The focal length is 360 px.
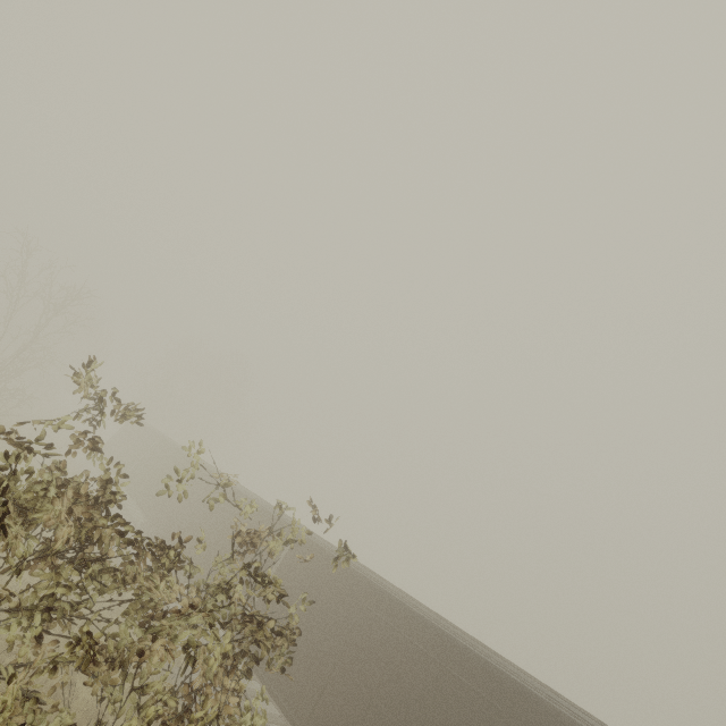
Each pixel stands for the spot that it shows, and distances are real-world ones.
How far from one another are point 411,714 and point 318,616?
357cm

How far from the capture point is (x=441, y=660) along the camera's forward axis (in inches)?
328

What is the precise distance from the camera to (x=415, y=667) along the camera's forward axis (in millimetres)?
8523

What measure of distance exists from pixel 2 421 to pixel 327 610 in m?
30.1

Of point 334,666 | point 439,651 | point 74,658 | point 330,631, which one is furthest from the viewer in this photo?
point 330,631

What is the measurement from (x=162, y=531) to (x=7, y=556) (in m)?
17.3

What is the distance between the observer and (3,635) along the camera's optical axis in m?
8.50

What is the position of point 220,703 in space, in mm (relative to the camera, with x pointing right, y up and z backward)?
(-1461, -3498, -3725)

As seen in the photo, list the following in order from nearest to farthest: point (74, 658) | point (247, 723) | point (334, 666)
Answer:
1. point (74, 658)
2. point (247, 723)
3. point (334, 666)

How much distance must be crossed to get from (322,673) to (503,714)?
4639mm

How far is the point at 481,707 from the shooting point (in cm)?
746

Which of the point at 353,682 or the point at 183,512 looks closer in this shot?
the point at 353,682

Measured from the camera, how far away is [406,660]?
8.72m

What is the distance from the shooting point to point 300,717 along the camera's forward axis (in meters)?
9.12

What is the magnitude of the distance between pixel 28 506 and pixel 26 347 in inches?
932

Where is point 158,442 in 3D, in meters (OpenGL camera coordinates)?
(-14.36, -5.61, -25.45)

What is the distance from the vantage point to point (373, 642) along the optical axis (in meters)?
9.38

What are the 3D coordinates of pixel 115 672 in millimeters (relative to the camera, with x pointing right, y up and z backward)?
(-2343, -2922, -3432)

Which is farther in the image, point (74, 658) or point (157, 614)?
point (157, 614)

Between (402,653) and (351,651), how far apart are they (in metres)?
1.50

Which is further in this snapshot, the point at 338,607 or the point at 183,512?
the point at 183,512
